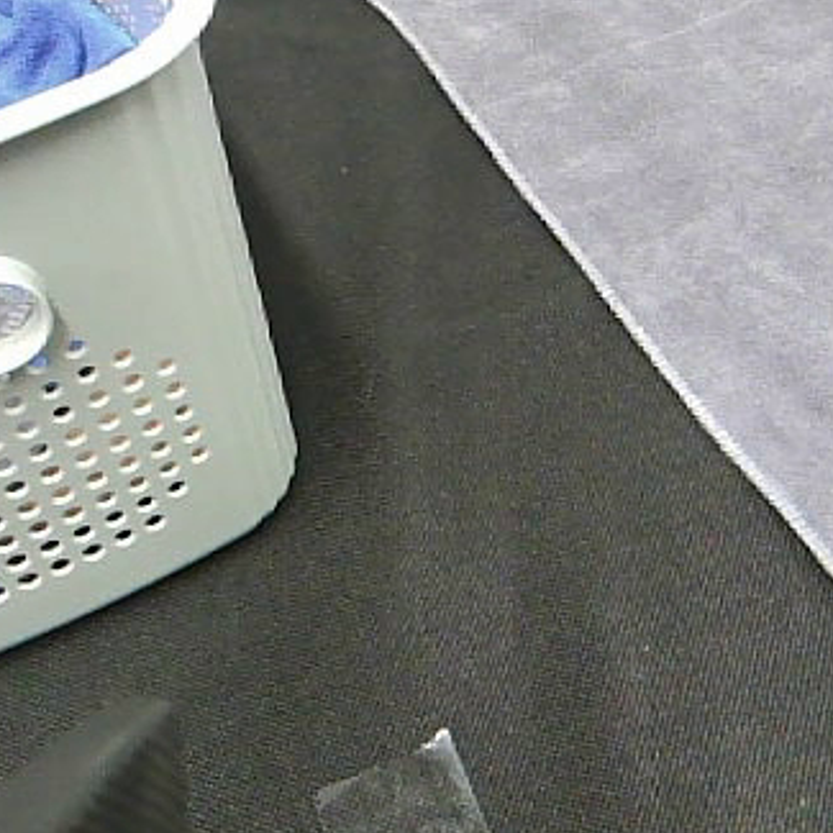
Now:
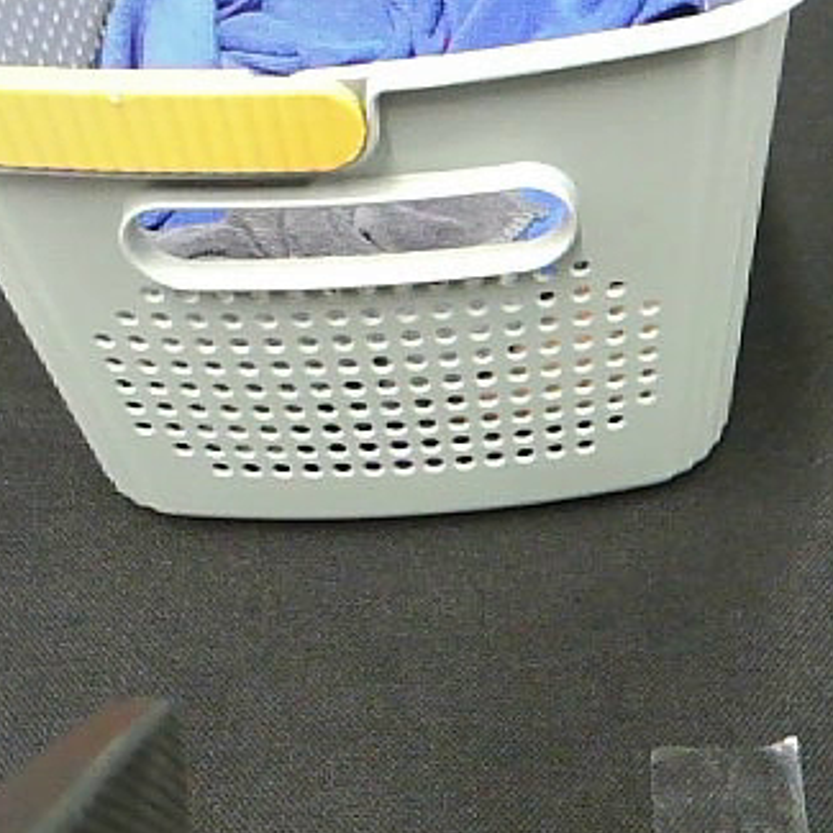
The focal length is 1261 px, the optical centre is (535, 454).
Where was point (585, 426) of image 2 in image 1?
[147, 503]
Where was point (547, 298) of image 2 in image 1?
[52, 389]
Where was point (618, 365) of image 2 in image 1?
[157, 432]
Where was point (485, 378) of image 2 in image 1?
[16, 489]
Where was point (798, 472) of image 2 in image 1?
[379, 478]
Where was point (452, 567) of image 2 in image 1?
[55, 691]
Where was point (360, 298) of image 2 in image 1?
out of view
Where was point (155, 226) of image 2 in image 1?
out of view
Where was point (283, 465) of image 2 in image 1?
out of view
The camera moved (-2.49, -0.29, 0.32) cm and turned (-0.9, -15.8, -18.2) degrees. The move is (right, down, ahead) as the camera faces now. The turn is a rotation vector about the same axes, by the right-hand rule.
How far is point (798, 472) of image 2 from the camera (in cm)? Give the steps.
In image 1: (379, 478)
Lens distortion: small
With the camera's turn undone = (379, 478) rotated by (0.9, 15.8, 18.2) degrees = (727, 464)
Disparity in x = 727 - 798 = -71 px
Pixels from centre = 727 - 535 = 192 px
Depth = (focal length * move right - pixels from centre * move ahead) / disparity = (1261 * (-2.49) - 192 * 0.32) / (-71) = (-3139.89 - 61.44) / (-71) = -3201.33 / (-71) = 45.1 cm
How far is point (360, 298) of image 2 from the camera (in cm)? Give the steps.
In image 1: out of view, so can't triangulate
Depth by eye ~ 36.2 cm
